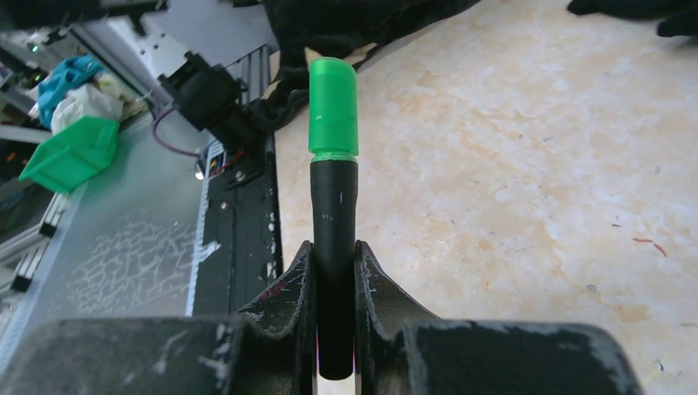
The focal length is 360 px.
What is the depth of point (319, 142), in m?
0.115
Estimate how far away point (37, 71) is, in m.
1.175
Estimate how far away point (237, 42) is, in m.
0.772
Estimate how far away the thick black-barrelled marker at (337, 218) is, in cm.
12.0
